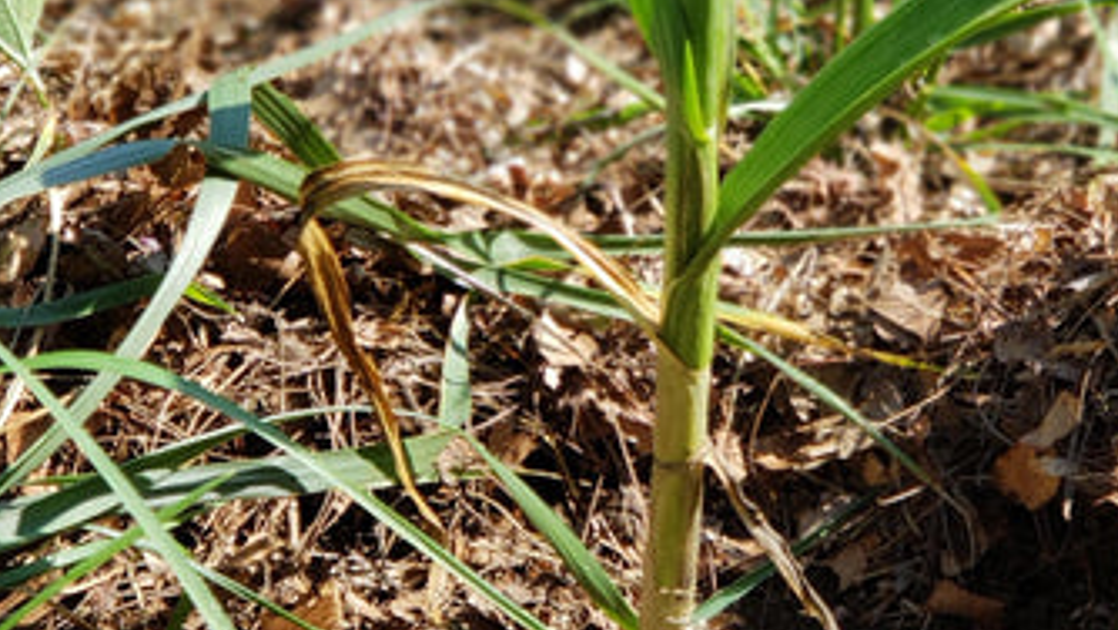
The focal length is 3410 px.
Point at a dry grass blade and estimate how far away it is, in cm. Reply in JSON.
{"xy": [480, 196], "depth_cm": 80.3}
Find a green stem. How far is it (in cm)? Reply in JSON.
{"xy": [684, 118], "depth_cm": 77.4}
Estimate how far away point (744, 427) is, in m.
0.94
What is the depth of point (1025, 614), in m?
0.91
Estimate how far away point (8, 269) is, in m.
0.92
